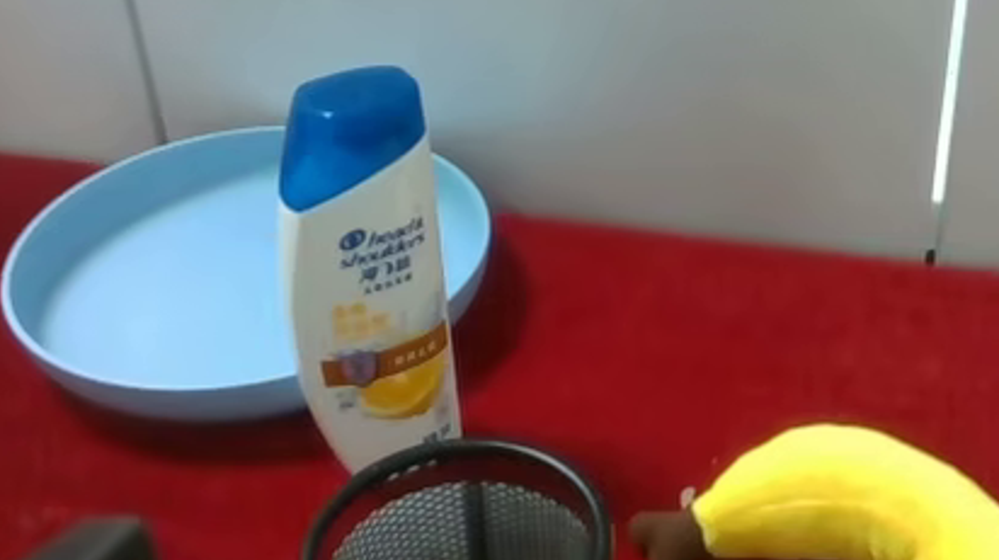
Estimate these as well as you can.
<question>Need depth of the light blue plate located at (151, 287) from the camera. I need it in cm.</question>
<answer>I'd say 67.4 cm.</answer>
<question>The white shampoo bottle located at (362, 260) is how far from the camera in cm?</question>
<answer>I'd estimate 51.8 cm.</answer>
